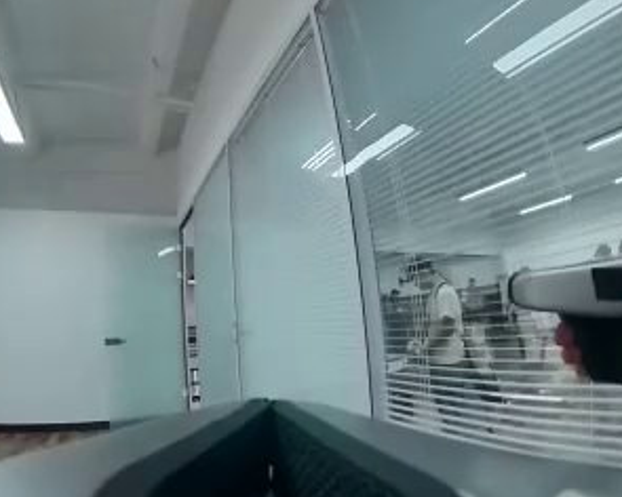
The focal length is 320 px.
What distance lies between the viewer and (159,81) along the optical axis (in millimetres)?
2366

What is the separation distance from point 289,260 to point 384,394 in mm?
615

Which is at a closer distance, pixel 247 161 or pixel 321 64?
pixel 321 64

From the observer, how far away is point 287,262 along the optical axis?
124.1cm

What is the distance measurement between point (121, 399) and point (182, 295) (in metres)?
1.265

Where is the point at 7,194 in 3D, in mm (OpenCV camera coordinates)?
(-3153, -581, 2436)

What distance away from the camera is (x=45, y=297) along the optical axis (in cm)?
247.7

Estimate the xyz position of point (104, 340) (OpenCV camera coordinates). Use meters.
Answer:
(-2.045, 0.931, 2.709)

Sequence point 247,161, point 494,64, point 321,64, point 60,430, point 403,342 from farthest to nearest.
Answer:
point 60,430
point 247,161
point 321,64
point 403,342
point 494,64

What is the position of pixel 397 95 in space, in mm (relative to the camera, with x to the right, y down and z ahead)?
(227, -391, 768)

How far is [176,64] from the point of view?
7.405 ft

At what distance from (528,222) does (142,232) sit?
3450mm

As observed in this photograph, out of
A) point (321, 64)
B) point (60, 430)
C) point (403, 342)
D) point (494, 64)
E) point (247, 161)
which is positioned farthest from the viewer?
point (60, 430)

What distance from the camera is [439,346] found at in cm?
68.2

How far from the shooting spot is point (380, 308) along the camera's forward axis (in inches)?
32.52

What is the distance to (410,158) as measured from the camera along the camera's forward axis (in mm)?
744

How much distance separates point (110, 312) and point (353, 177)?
2.976 meters

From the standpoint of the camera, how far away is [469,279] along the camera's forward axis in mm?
630

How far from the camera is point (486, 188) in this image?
59.5 centimetres

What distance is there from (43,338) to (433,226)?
135.29 inches

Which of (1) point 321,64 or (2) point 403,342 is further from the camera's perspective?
(1) point 321,64

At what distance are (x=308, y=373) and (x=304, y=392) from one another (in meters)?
0.086

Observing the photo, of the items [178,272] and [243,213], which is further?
[178,272]
